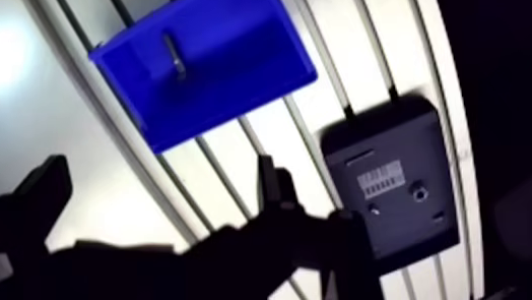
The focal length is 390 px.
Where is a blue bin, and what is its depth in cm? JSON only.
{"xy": [221, 34], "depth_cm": 34.6}
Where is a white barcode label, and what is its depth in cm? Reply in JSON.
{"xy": [385, 178], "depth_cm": 40.5}
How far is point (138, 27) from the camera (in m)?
0.28
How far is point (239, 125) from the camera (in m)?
0.39
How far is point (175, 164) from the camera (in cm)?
41.6
